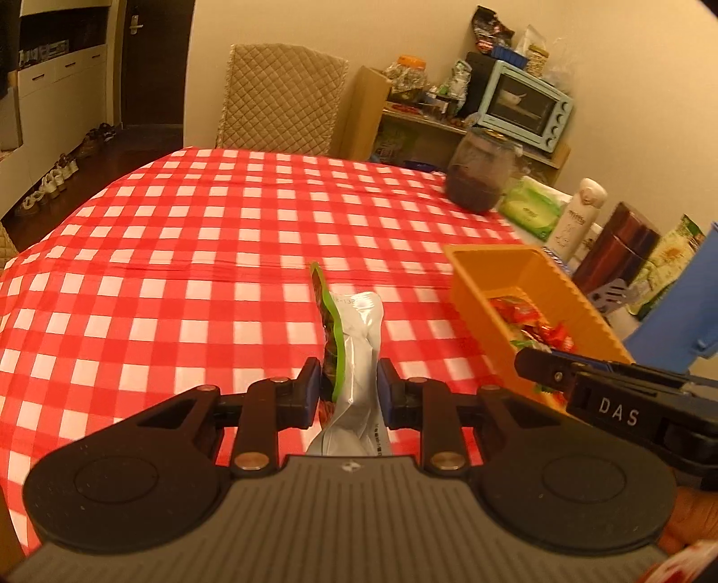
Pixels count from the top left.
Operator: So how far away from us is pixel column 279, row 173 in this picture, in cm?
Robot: Somewhere near 58.6 cm.
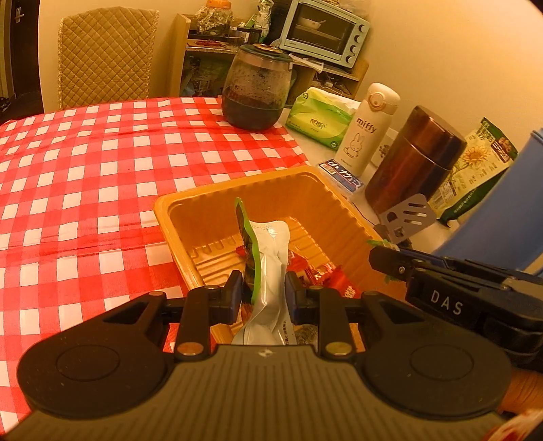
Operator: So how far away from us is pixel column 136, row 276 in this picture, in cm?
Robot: Somewhere near 23.1 cm.
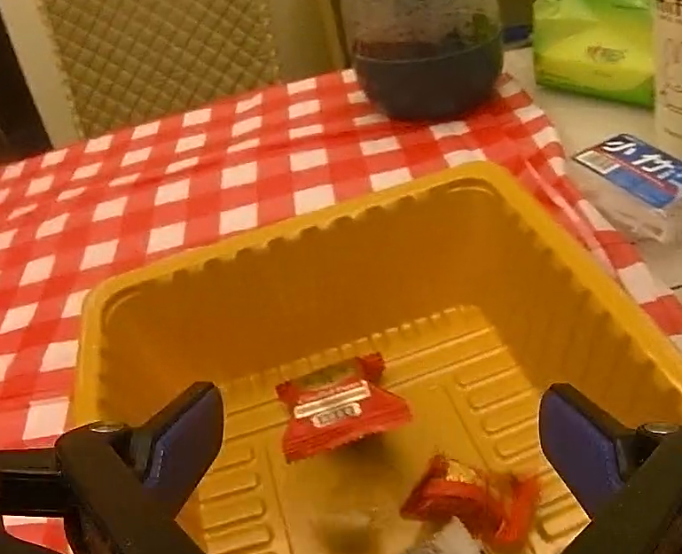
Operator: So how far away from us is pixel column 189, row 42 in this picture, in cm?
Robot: Somewhere near 114.4 cm.
